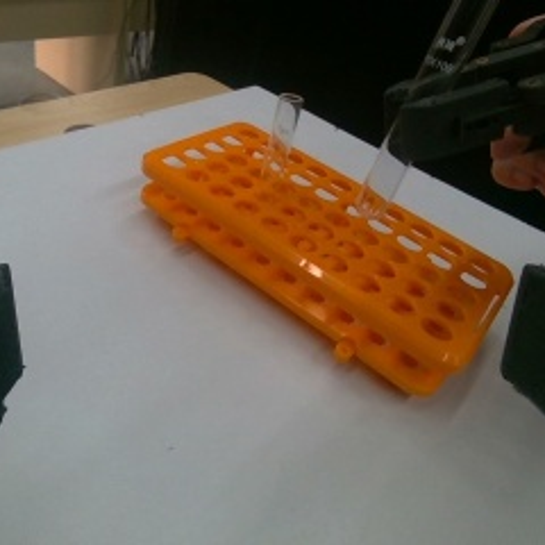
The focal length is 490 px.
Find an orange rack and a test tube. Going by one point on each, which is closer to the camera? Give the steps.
Orange rack: pixel (384, 280), depth ≈ 29.2 cm
Test tube: pixel (448, 53), depth ≈ 18.8 cm
Comparison: 18.8 < 29.2
Answer: test tube
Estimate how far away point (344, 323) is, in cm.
29.7
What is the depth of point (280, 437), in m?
0.256
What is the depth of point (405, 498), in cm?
24.3
